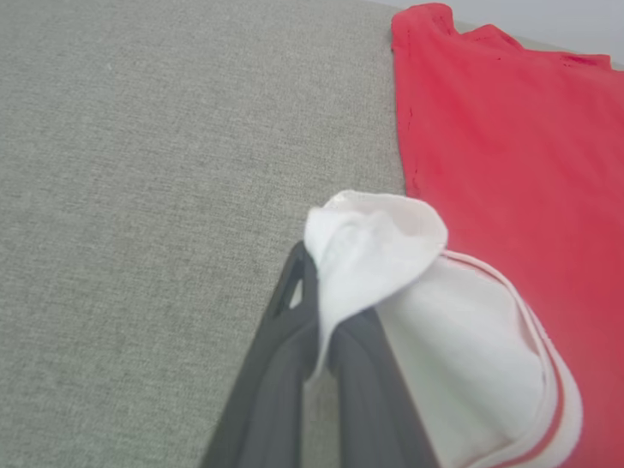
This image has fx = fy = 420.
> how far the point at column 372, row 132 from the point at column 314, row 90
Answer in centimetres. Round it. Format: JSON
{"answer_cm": 5}
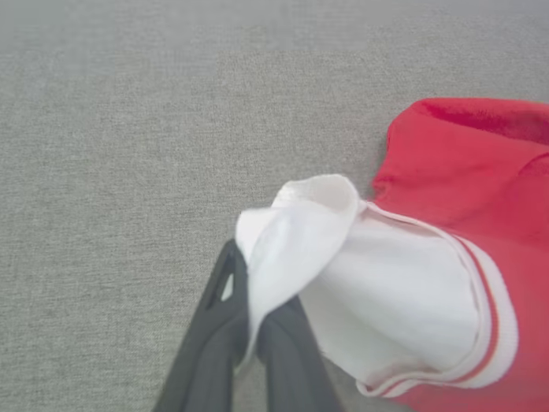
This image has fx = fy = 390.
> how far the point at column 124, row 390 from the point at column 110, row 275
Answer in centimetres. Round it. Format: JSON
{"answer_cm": 6}
